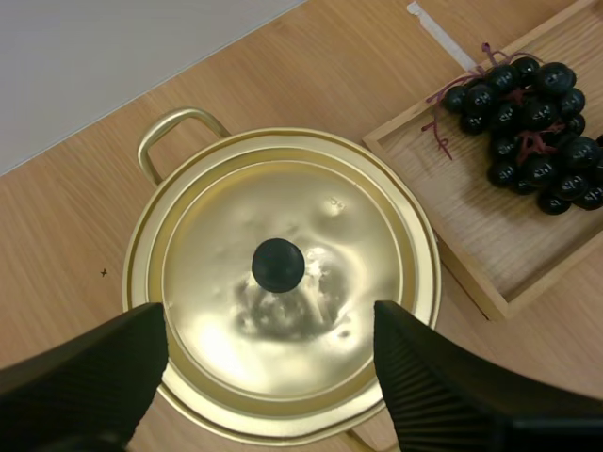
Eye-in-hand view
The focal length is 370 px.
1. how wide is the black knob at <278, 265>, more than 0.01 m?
yep
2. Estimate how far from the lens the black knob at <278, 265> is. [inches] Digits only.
6.7
